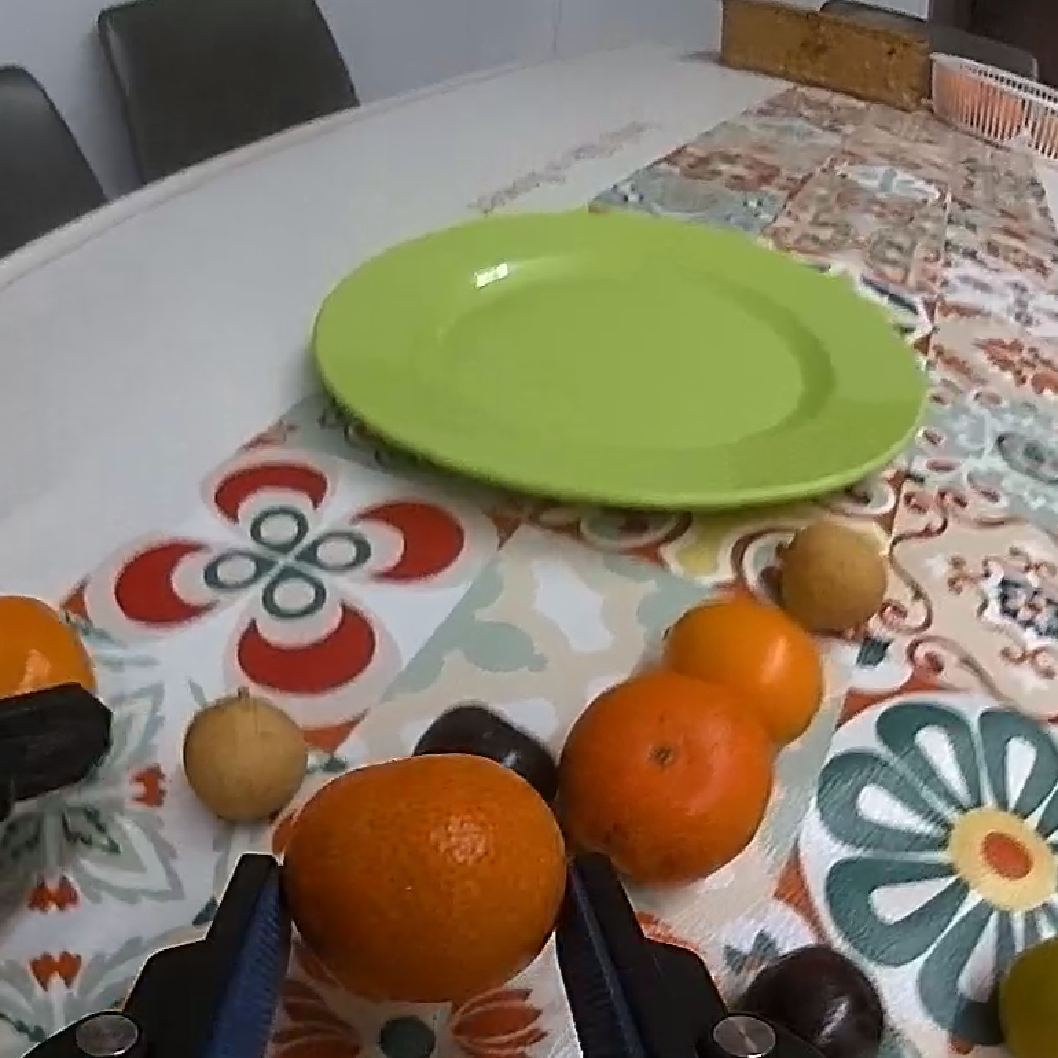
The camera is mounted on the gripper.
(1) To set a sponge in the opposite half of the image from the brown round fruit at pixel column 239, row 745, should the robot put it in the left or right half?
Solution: right
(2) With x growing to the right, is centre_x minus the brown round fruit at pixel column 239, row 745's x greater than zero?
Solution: yes
